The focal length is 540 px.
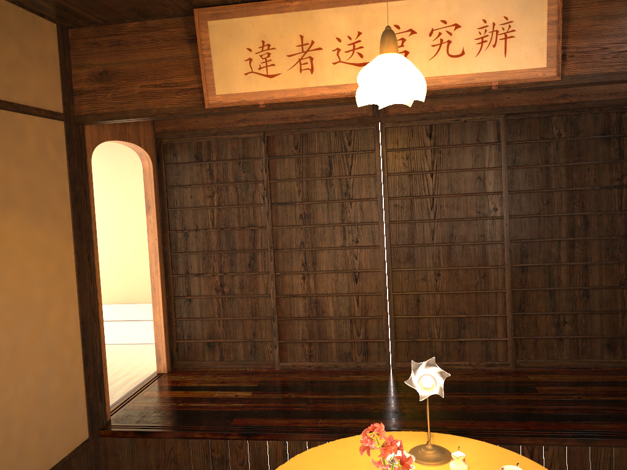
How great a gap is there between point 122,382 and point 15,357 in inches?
68.6

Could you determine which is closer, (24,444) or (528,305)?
(24,444)

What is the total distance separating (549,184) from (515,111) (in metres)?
0.63

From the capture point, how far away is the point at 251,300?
4.63m

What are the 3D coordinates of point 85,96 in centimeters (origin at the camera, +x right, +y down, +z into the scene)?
(-145, -78, 344)

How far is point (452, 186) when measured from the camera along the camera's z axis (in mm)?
4269

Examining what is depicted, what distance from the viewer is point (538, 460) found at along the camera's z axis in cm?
314

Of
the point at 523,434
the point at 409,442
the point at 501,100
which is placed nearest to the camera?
the point at 409,442

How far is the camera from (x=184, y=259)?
470 centimetres

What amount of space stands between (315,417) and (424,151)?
215 centimetres

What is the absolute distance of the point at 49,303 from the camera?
314 cm

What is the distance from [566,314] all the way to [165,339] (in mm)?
3273

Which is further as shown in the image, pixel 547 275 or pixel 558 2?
pixel 547 275

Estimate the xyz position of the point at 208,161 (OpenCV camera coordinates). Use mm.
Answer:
(-888, -491, 4592)

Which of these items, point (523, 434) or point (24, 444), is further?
point (523, 434)

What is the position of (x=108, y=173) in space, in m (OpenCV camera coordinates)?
(-2.94, -0.66, 7.80)

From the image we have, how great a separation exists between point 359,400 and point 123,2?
296cm

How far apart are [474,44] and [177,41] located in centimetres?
176

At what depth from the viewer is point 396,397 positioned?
3.84 m

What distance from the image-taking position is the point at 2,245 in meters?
2.79

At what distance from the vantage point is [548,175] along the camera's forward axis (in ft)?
13.8

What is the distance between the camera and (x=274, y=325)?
14.9ft

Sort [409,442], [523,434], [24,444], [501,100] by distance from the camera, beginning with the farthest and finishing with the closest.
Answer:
[501,100] → [523,434] → [24,444] → [409,442]
